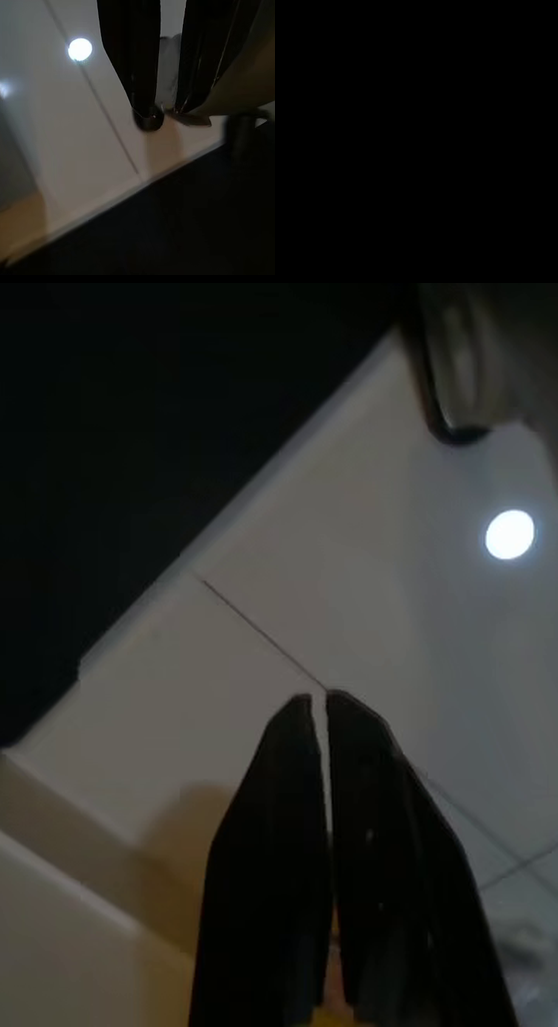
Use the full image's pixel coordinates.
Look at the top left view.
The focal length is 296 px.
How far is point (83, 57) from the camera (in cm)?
67.4
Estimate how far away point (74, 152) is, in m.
0.663
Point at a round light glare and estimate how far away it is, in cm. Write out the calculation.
Position in the image: (79, 50)
Opposite edges: (67, 50), (92, 50)
Size in the image = 92 - 67 = 25 px
Real size ≈ 5.5 cm
Distance from the camera = focal length · real size / size in the image = 296 · 5.5 / 25 = 65.1 cm
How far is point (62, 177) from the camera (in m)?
0.655
